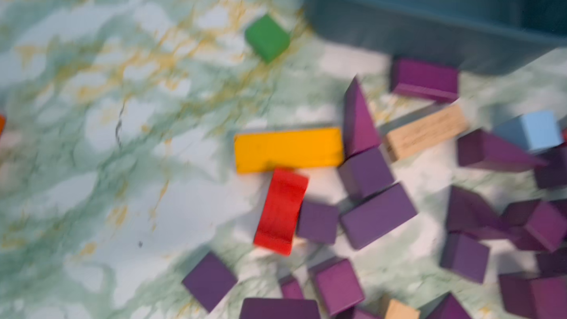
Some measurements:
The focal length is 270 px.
In the camera image, the printed tan bar at column 424, row 131 is present on which side of the red arch: left or right? -> right
In the camera image, is it false that the printed tan bar at column 424, row 131 isn't on the red arch's left? -> no
